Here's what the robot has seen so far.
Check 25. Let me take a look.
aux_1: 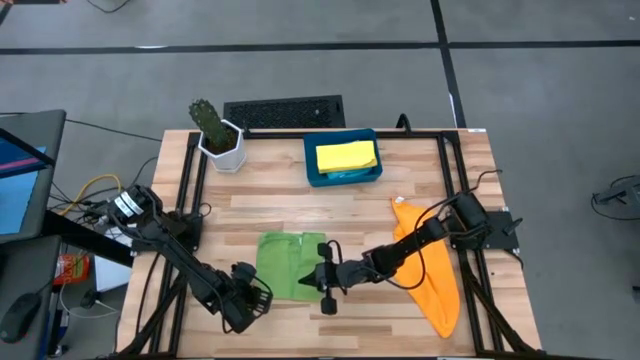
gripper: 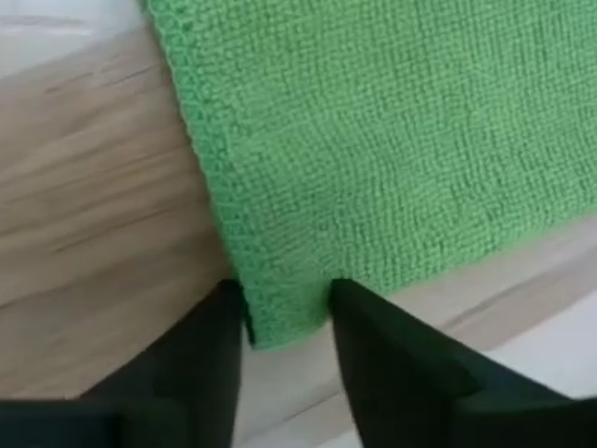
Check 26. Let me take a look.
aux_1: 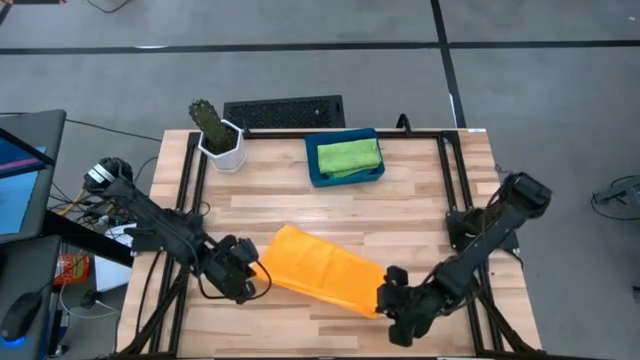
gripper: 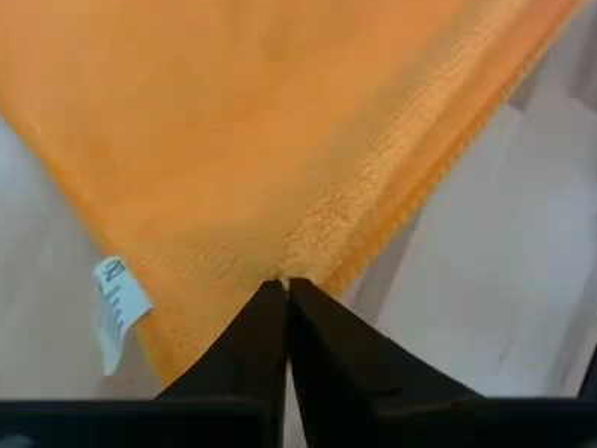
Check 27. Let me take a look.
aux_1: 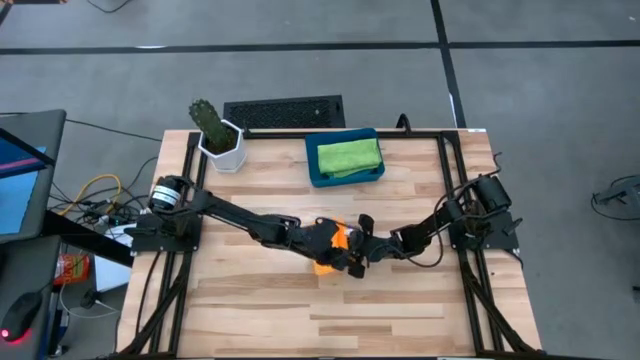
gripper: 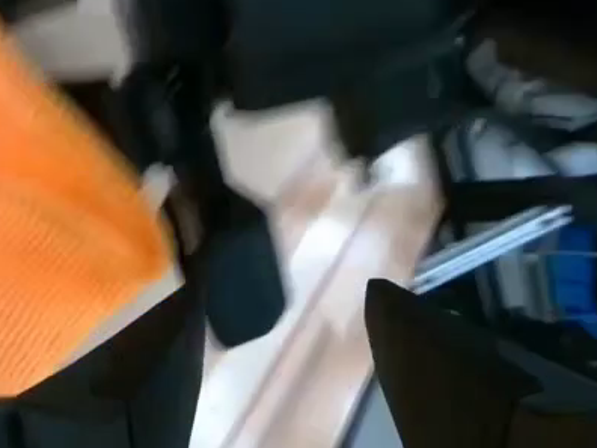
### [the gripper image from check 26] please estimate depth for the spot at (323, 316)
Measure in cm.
8.6 centimetres

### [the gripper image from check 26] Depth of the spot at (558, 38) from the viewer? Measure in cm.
27.8 centimetres

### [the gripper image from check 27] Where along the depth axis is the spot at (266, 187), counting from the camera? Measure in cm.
26.2 centimetres

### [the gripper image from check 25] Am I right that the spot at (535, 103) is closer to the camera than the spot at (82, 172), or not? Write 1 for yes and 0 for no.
0

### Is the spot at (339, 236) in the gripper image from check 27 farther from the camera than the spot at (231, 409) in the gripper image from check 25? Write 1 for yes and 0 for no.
1

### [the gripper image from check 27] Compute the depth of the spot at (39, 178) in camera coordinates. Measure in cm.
12.0 centimetres

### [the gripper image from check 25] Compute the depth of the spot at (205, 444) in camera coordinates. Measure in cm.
6.3 centimetres

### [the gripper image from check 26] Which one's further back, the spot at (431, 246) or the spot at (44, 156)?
The spot at (431, 246)

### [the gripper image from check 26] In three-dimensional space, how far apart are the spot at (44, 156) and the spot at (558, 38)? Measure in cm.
26.8 centimetres

